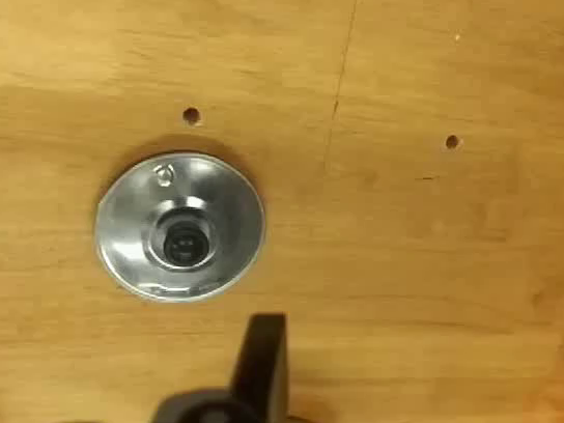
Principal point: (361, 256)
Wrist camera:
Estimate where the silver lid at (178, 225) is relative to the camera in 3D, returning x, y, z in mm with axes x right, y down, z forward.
(-100, -17, 421)
